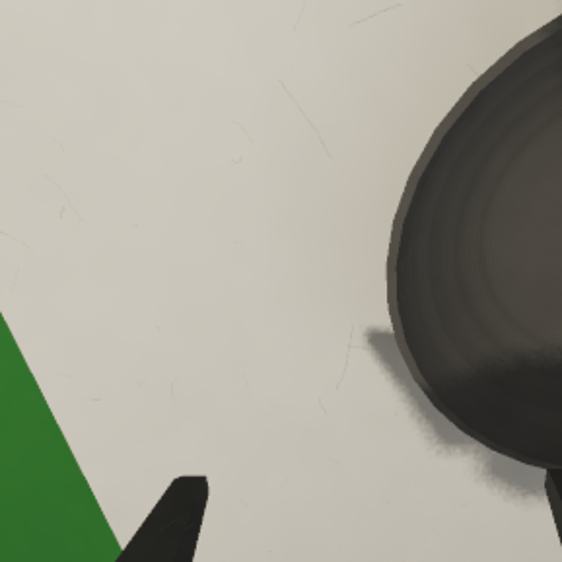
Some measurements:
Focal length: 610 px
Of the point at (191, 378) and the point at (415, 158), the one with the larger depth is the point at (191, 378).
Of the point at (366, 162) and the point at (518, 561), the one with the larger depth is the point at (518, 561).
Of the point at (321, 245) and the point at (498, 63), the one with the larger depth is the point at (321, 245).
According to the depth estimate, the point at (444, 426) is 25.1 cm from the camera.
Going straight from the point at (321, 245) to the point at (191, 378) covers 8.1 cm.
